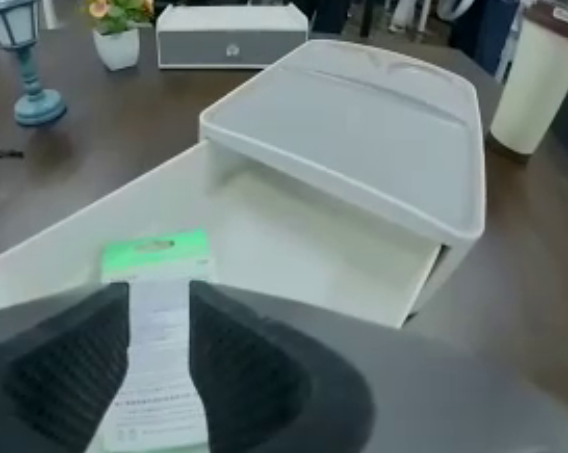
(1) Point (127, 7) and the bandage box at (161, 368): distance?
[A] 46.2 centimetres [B] 25.9 centimetres [C] 14.6 centimetres
Solution: [A] 46.2 centimetres
(2) For this image, determine the depth of point (261, 221).
[A] 6.3 centimetres [B] 15.7 centimetres [C] 24.8 centimetres [D] 9.9 centimetres
Solution: [C] 24.8 centimetres
(3) Guess how far the bandage box at (161, 368) is from the lens.
[A] 34.5 centimetres [B] 73.9 centimetres [C] 16.1 centimetres [D] 7.5 centimetres
Solution: [C] 16.1 centimetres
(4) Who is nearer to the camera, point (406, 48) or point (127, 7)?
[A] point (127, 7) [B] point (406, 48)
Solution: [A] point (127, 7)
(5) How far do you reckon point (433, 229) is from point (406, 48)?
[A] 61.2 centimetres [B] 15.6 centimetres [C] 30.8 centimetres
Solution: [A] 61.2 centimetres
(6) Depth reading at point (288, 48)?
[A] 45.0 centimetres [B] 132.2 centimetres [C] 77.1 centimetres [D] 26.2 centimetres
Solution: [A] 45.0 centimetres
